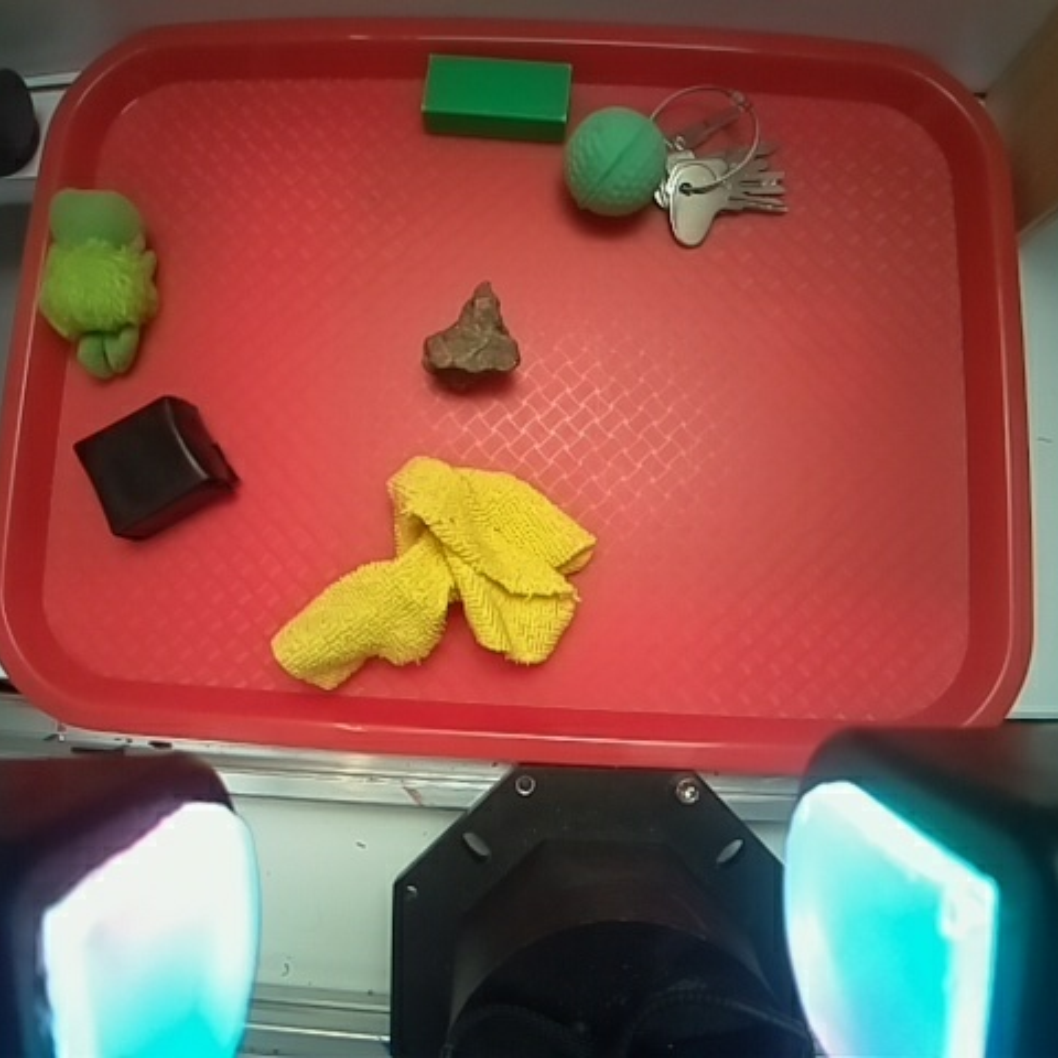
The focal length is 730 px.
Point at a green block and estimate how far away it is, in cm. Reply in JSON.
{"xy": [497, 98], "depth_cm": 29.7}
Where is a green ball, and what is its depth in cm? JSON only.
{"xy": [616, 162], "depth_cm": 28.0}
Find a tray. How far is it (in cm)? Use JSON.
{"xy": [990, 441], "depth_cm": 28.1}
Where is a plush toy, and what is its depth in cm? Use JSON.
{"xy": [93, 281], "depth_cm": 27.9}
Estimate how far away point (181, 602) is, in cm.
29.3
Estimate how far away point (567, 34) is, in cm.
29.5
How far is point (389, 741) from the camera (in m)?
0.274
